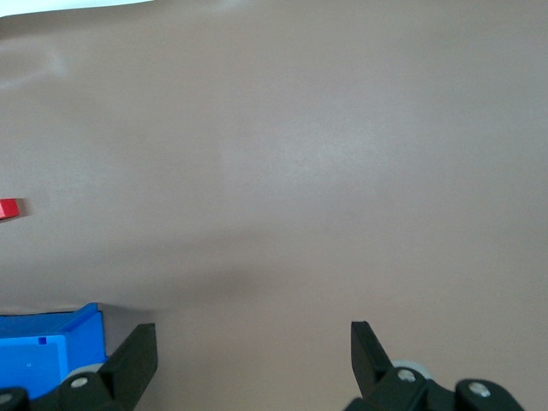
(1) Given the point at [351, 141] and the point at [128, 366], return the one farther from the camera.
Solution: point at [351, 141]
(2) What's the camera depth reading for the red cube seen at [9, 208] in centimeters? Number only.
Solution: 65.4
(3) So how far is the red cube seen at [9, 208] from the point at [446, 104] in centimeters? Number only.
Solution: 89.4
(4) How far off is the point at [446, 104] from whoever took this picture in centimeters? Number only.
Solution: 65.4
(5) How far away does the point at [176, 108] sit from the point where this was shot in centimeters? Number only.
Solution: 65.9
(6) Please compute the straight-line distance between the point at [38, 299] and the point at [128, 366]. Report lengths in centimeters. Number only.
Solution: 73.3
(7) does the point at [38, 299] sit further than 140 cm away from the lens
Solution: nope
